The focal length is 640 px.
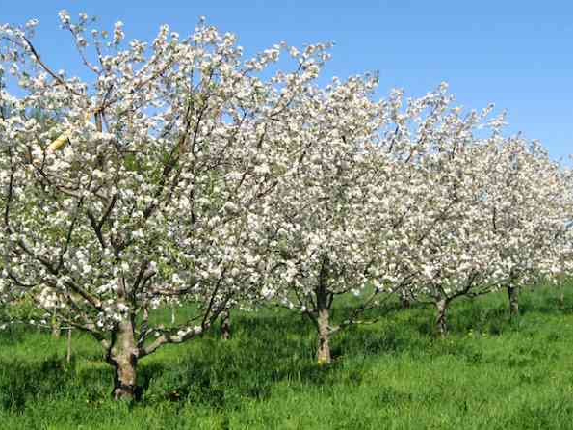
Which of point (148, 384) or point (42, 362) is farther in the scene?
point (42, 362)

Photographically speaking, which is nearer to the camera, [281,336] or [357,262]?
[357,262]

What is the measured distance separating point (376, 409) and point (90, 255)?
5237mm

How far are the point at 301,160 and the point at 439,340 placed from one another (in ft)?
26.0

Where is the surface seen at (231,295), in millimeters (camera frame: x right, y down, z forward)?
(-958, 1404, 11262)

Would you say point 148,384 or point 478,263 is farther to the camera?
point 478,263

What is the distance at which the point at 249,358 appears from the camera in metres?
15.5

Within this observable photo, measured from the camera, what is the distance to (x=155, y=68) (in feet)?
34.6

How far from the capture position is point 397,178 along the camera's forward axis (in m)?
15.1

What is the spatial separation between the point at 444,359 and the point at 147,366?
6.80m

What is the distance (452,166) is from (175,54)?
30.9 feet

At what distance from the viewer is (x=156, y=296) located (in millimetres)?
10942

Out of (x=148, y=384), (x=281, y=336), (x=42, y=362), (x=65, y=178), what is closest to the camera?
(x=65, y=178)

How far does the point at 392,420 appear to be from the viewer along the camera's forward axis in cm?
978

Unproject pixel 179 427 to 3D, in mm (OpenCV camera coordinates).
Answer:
(-1557, 3095, 9414)

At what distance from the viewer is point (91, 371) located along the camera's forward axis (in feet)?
47.5

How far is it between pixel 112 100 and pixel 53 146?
1.27 metres

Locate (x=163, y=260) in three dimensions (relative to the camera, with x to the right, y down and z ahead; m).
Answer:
(-1.80, 0.67, 9.45)

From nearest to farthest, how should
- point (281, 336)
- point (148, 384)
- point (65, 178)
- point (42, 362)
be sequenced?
point (65, 178) < point (148, 384) < point (42, 362) < point (281, 336)

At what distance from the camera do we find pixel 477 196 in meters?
20.1

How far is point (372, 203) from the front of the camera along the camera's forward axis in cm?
1363

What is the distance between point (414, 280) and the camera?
14674 millimetres

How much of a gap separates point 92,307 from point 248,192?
347 cm
